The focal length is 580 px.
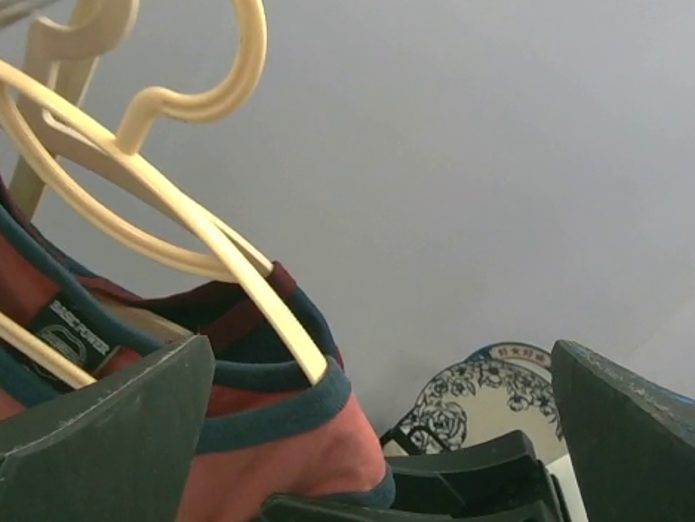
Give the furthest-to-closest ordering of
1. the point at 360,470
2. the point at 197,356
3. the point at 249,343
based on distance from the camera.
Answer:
the point at 249,343 → the point at 360,470 → the point at 197,356

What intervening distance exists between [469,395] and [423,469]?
43.9cm

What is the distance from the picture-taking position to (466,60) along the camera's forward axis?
630mm

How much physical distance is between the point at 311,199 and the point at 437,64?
0.211m

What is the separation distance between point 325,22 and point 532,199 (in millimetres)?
351

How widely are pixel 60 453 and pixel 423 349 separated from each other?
834mm

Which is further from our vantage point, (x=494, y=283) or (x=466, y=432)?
(x=494, y=283)

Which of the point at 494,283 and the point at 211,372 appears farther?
the point at 494,283

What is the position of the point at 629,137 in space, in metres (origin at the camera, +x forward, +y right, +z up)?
(0.718, 0.357, 0.157)

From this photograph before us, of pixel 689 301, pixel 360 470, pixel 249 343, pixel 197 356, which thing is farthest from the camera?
pixel 689 301

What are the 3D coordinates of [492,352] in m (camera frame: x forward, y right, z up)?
(0.812, 0.207, -0.130)

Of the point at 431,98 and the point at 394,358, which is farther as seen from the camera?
the point at 394,358

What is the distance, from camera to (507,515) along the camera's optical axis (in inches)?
9.17

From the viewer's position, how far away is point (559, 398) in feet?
0.459

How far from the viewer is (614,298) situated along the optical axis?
89.0 cm

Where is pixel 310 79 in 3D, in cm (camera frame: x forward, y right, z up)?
(61.7, -3.8, 18.9)

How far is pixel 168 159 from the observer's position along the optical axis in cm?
64.5

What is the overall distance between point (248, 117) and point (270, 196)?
0.325 feet

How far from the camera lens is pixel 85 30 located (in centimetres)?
30.2

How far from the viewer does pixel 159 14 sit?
1.825 ft

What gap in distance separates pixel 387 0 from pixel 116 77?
0.277 meters

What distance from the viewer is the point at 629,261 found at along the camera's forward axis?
0.847m

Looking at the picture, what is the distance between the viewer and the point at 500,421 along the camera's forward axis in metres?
0.679
